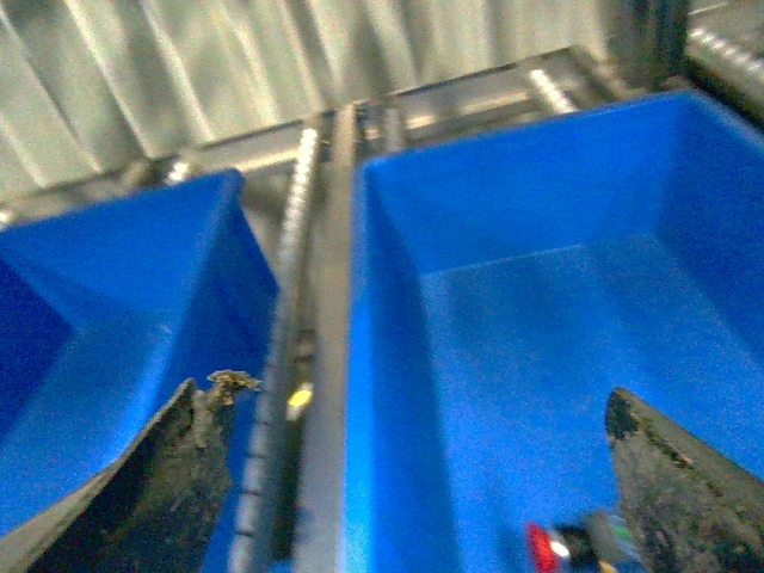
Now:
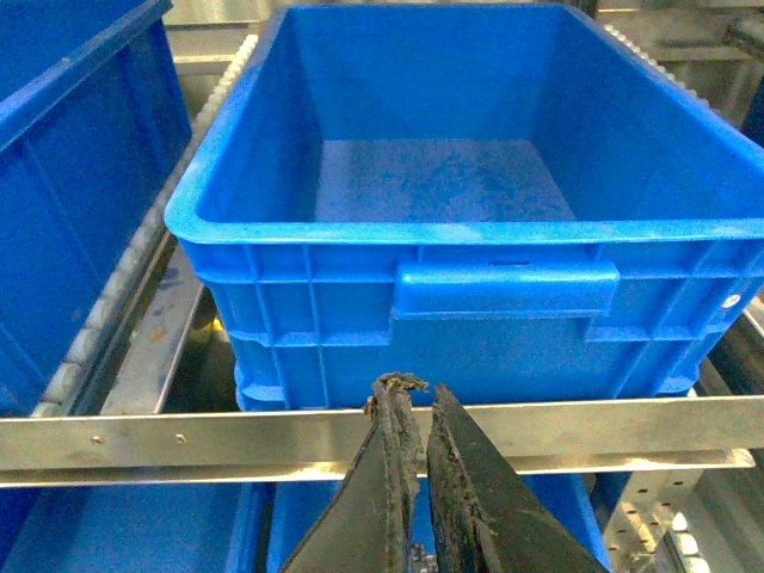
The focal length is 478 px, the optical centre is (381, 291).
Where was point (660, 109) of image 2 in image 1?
out of view
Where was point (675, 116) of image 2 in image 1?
out of view
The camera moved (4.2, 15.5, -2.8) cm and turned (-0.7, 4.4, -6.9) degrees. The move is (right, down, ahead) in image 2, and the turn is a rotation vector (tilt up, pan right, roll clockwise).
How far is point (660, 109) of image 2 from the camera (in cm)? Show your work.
Match in image 1: out of view, so can't triangulate
Estimated depth ≈ 35.9 cm
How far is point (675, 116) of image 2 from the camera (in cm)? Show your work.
Match in image 1: out of view, so can't triangulate
Estimated depth ≈ 34.3 cm
